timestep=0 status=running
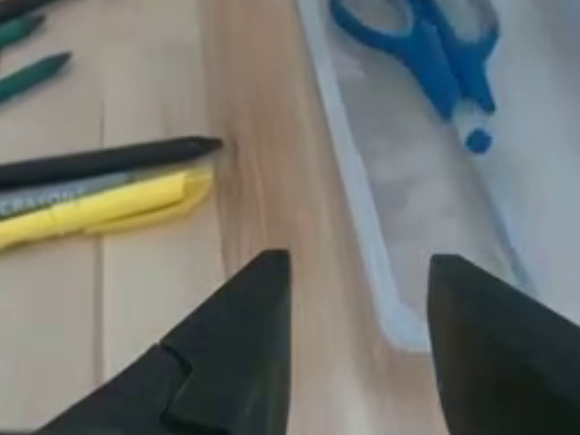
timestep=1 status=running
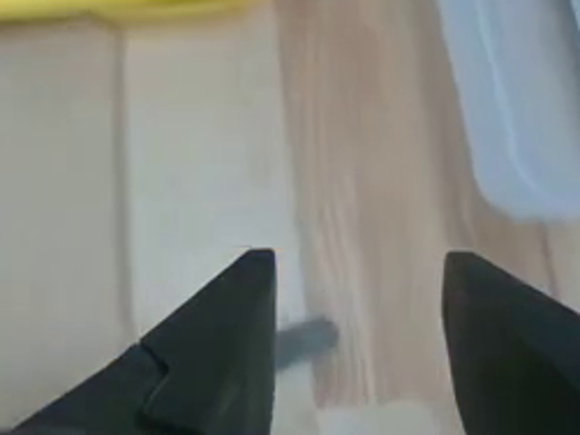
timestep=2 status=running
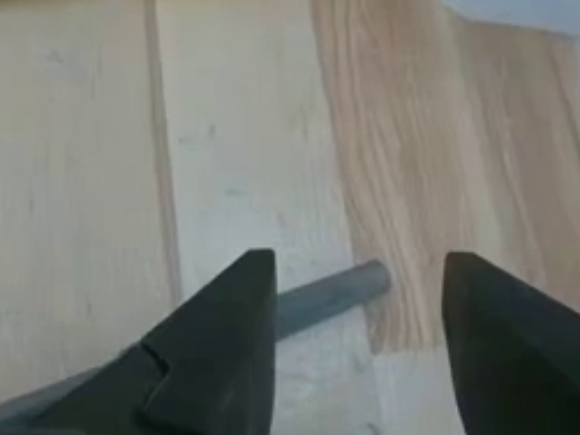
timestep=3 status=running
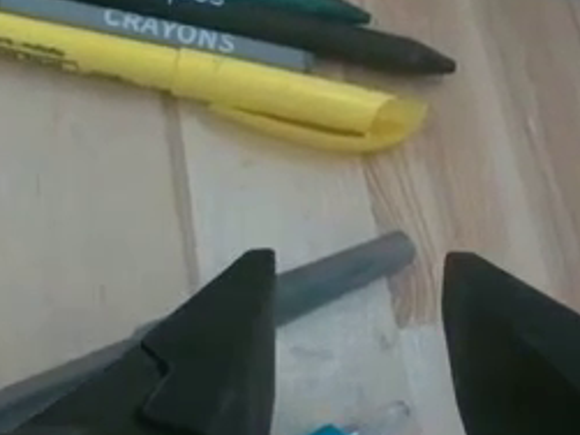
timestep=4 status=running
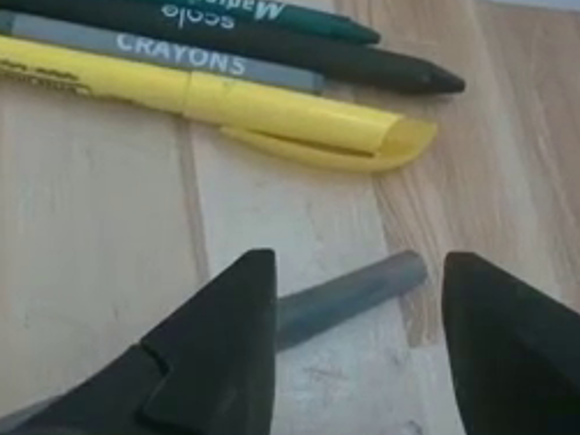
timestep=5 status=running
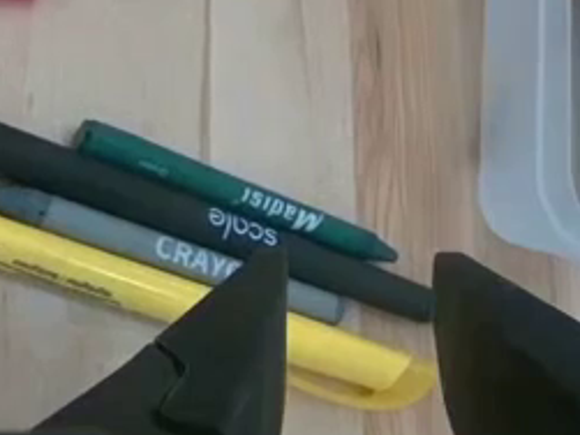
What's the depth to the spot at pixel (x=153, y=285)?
The spot at pixel (x=153, y=285) sits about 159 mm away.
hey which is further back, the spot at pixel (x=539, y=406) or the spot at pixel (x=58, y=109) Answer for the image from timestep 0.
The spot at pixel (x=58, y=109) is further.
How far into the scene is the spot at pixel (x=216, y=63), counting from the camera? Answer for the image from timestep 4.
That's 181 mm.
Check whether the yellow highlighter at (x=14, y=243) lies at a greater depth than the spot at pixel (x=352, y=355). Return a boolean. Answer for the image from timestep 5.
False
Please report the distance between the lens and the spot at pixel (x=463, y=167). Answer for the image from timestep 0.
Around 316 mm.
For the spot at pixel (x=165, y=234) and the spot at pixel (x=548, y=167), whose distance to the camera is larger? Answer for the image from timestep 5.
The spot at pixel (x=548, y=167) is farther.
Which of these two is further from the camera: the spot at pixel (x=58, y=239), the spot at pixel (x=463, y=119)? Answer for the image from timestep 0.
The farther one is the spot at pixel (x=463, y=119).
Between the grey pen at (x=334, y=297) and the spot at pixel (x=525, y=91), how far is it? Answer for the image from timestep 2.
The distance is about 92 mm.
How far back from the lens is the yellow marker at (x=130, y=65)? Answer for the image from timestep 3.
Its depth is about 172 mm.
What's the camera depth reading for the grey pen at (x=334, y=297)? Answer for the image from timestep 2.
Estimated at 182 mm.
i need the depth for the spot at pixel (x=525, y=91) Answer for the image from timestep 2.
222 mm, roughly.
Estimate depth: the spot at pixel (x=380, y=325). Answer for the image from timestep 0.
Close to 278 mm.
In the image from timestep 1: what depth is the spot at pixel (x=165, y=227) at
Approximately 189 mm.
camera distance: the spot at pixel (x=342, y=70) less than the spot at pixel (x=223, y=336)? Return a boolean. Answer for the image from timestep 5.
False
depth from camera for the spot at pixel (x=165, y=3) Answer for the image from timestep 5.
It's 178 mm away.
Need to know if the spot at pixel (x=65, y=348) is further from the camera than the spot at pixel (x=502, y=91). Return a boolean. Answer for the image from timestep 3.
False
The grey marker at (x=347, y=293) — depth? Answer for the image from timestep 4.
I'd estimate 175 mm.
